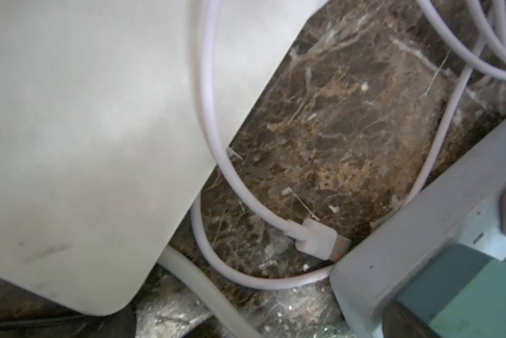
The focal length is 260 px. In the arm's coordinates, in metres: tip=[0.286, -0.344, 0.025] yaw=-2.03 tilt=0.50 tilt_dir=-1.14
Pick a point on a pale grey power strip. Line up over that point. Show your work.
Pale grey power strip: pixel (453, 213)
Spot straight below the gripper: (240, 290)
Error right in the image ≈ 0.084 m
Error up in the image ≈ 0.031 m
Image right, in the arm's axes = (cos(yaw), sin(yaw)) = (cos(-2.03), sin(-2.03)) = (-0.443, -0.896)
Image up, in the arm's axes = (-sin(yaw), cos(yaw)) = (0.896, -0.443)
Move = error right · image right + error up · image up = 0.084 · (-0.443, -0.896) + 0.031 · (0.896, -0.443) = (-0.009, -0.089) m
Target = tip + move = (0.286, -0.344) + (-0.009, -0.089) = (0.277, -0.433) m
Distance to move = √((-0.009)² + (-0.089)²) = 0.089 m
Lined up before moving (within 0.02 m)? 0.089 ≥ 0.02, so no
